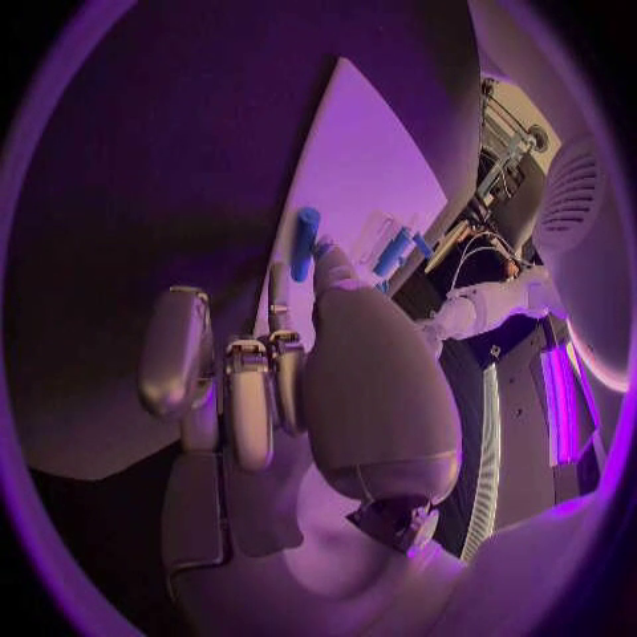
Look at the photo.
Question: Please compare point x=471, y=317 and point x=255, y=210 and say which is nearer to the camera.
[A] point x=255, y=210
[B] point x=471, y=317
Answer: [A] point x=255, y=210

Question: Check which of point x=216, y=324 and point x=246, y=236 is farther from the camera.
[A] point x=246, y=236
[B] point x=216, y=324
Answer: [B] point x=216, y=324

Question: Where along the depth axis is point x=437, y=190, counting from the camera?
[A] 8.7 inches
[B] 14.7 inches
Answer: [A] 8.7 inches

Question: Point x=370, y=147: less than 1.7 inches from camera?
[A] No
[B] Yes
Answer: [A] No

